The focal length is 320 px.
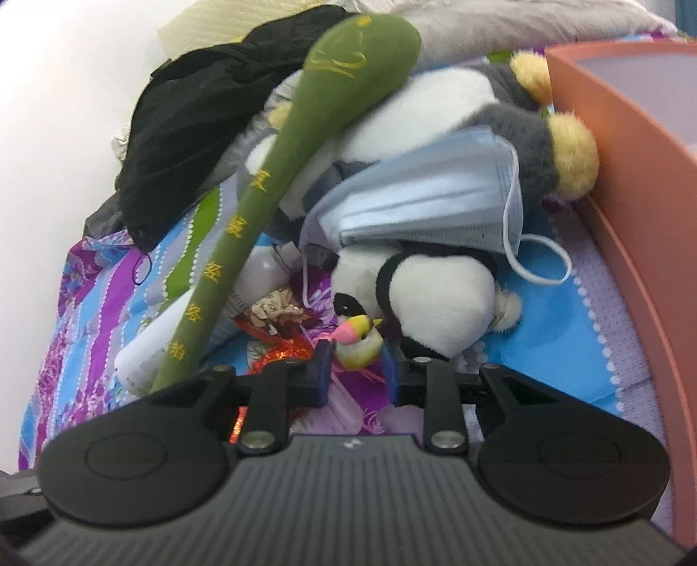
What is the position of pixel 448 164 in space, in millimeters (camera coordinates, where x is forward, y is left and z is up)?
(155, -48, 54)

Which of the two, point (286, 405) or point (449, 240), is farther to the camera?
point (449, 240)

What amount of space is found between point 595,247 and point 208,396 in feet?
0.801

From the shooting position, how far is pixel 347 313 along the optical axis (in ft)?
0.651

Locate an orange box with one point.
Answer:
(631, 183)

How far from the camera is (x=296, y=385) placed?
0.090 m

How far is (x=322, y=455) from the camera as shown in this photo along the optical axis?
0.052m

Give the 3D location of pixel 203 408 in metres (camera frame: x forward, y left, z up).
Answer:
(0.065, 0.035, -0.032)

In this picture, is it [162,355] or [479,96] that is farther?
[162,355]

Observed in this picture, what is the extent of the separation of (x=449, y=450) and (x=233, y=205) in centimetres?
41.6

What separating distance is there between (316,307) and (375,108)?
160 millimetres

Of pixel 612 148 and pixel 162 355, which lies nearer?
pixel 612 148

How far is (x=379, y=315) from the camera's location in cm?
19.3

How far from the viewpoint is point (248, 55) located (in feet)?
1.423

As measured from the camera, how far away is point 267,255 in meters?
0.259

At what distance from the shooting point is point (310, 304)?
0.260m

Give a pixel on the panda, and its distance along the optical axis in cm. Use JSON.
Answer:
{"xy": [435, 296], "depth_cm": 16.4}

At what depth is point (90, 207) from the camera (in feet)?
3.839

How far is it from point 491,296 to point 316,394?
0.114 m

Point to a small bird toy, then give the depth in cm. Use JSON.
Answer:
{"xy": [359, 343], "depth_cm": 14.1}
